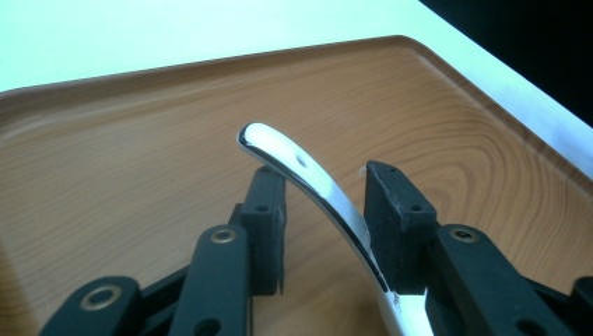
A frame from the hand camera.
* **measured depth of the spot at pixel (362, 115):** 22 cm.
* **closer: the spot at pixel (395, 107) or the spoon handle at (308, 174):** The spoon handle at (308, 174).
* **the spot at pixel (192, 144) z-depth:** 15 cm.
* **camera depth of the spot at pixel (494, 172):** 24 cm.
* **lens-to-spot at pixel (469, 247) distance:** 6 cm.
* **the spot at pixel (325, 98) rearward offset from the spot at pixel (266, 178):** 13 cm.
* **3D dist the spoon handle at (308, 174) to the spot at pixel (192, 144):** 9 cm.
